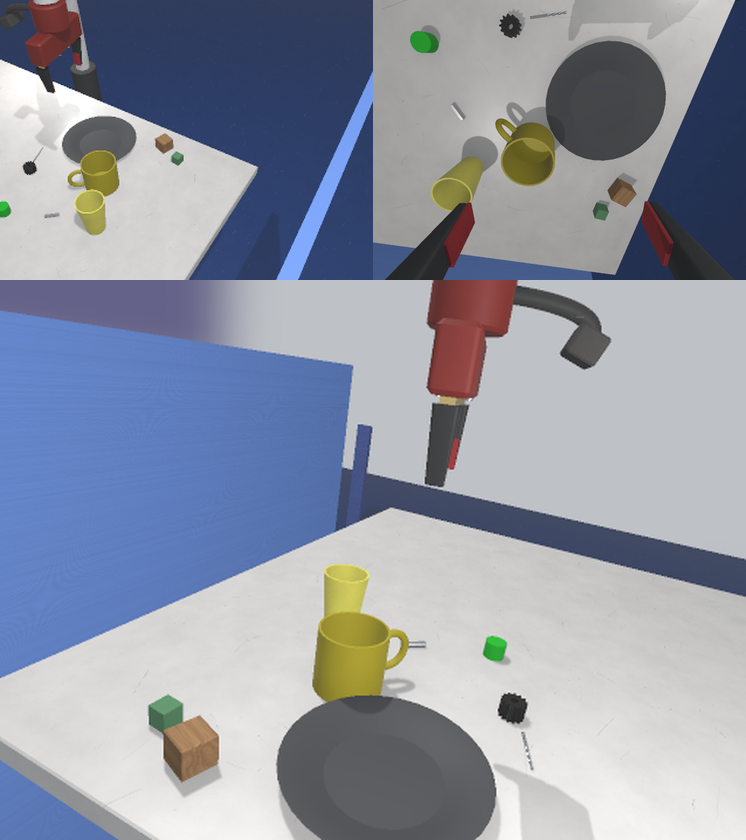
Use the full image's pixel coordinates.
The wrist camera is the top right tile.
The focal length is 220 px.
the depth at the plate at pixel (605, 101)? Answer in mm.
Answer:
393 mm.
distance from camera to the cube at pixel (621, 192)? Answer in mm.
Answer:
427 mm.
Compare the depth of the mug at pixel (526, 154) and the gear at pixel (507, 24). Which is farther?
Answer:
The mug.
Could you work out the distance between the gear at pixel (507, 24) and the cube at pixel (621, 192)? Answer in mm.
Answer:
355 mm.
